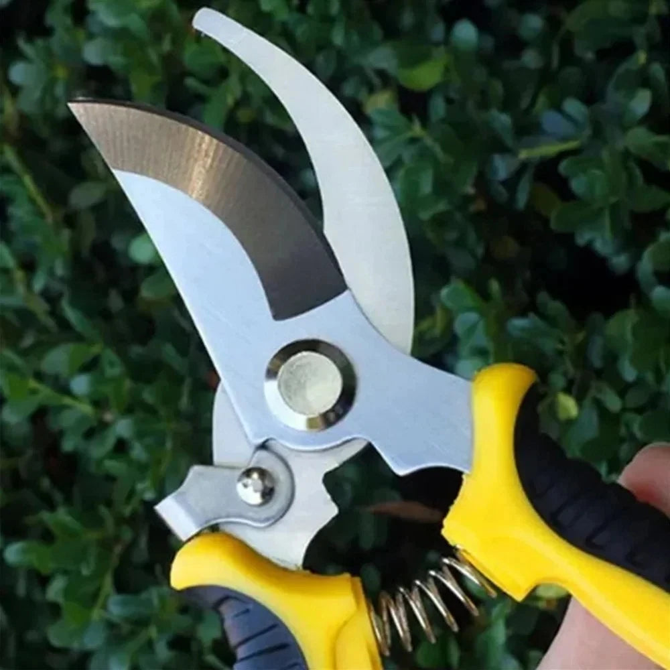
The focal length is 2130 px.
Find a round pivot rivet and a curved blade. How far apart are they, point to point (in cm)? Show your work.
Round pivot rivet: pixel (309, 384), depth ~ 45.5 cm
Curved blade: pixel (338, 179), depth ~ 45.6 cm
Offset across the image ~ 4.4 cm
Depth offset = 45.6 - 45.5 = 0.1 cm
Straight-line distance = sqrt(offset across the image**2 + depth offset**2) = sqrt(4.4**2 + 0.1**2) = 4.4 cm
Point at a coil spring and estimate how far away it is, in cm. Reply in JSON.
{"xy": [417, 603], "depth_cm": 44.4}
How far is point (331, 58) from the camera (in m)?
0.518
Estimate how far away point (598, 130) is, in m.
0.501
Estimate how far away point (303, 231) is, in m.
0.454
